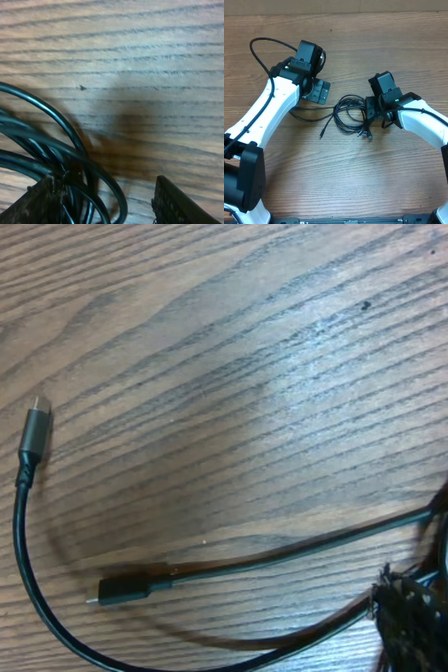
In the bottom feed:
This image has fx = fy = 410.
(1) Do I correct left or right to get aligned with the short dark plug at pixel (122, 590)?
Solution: left
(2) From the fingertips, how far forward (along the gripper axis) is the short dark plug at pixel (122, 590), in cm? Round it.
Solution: 7
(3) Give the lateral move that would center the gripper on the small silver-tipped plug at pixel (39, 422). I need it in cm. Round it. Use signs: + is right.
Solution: -7
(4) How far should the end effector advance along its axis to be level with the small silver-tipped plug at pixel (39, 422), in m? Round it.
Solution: 0.11
